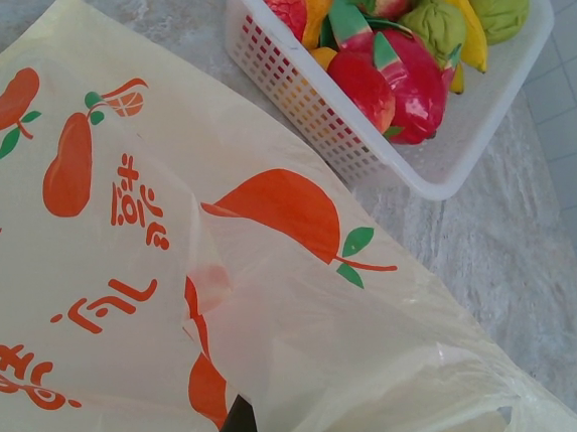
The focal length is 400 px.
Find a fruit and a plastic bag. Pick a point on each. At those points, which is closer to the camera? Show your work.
Fruit: at (361, 81), depth ≈ 30.8 cm
Plastic bag: at (335, 372), depth ≈ 8.1 cm
Depths: 8.1 < 30.8
Closer to the camera: plastic bag
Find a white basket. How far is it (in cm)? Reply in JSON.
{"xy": [434, 166], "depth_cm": 34.9}
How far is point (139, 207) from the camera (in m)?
0.214
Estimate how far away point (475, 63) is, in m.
0.410
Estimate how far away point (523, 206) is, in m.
0.524
